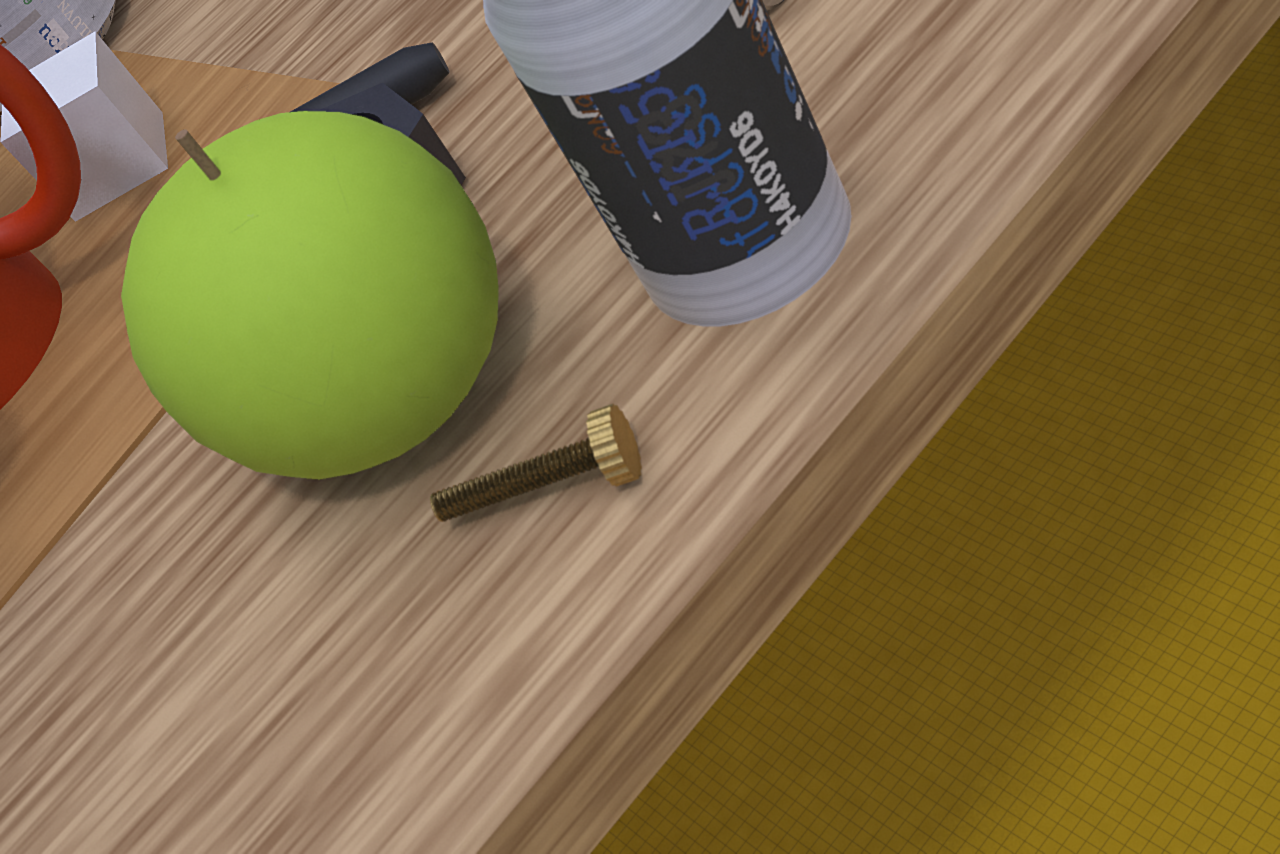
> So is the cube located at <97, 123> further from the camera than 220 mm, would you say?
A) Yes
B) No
A)
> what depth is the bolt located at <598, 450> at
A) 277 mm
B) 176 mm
A)
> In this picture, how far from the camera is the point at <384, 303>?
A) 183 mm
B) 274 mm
B)
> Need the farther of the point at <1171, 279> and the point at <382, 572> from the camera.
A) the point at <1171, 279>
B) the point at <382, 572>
A)
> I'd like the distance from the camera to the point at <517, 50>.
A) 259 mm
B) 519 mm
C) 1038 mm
A)
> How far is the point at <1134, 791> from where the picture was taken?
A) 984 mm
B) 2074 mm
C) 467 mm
A)
